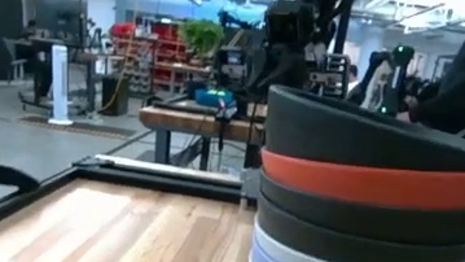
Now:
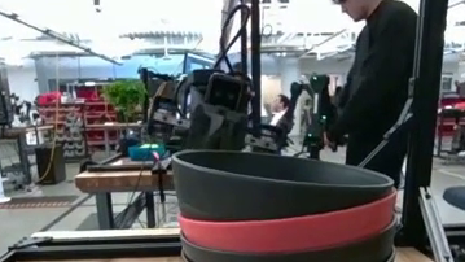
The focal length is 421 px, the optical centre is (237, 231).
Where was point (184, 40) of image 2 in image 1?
out of view
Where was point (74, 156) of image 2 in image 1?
[138, 91]
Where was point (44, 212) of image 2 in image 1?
[102, 141]
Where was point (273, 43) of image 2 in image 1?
[361, 7]
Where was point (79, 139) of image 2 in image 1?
[146, 75]
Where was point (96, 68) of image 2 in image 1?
[175, 5]
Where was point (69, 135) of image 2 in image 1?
[137, 69]
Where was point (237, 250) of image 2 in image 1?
[326, 193]
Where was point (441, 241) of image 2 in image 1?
out of view
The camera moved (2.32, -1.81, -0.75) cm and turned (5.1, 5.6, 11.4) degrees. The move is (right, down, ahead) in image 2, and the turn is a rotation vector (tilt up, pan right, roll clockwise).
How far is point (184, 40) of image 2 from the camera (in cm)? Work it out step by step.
In image 1: out of view, so can't triangulate
Estimated depth ≈ 537.4 cm
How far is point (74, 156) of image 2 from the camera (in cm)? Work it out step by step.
In image 1: (138, 91)
Lens distortion: small
With the camera's turn undone = (138, 91) rotated by (-5.1, -5.6, -11.4) degrees = (74, 154)
Shift in y = 154 − 156 = -2 px, too small to triangulate
Estimated depth ≈ 576.0 cm
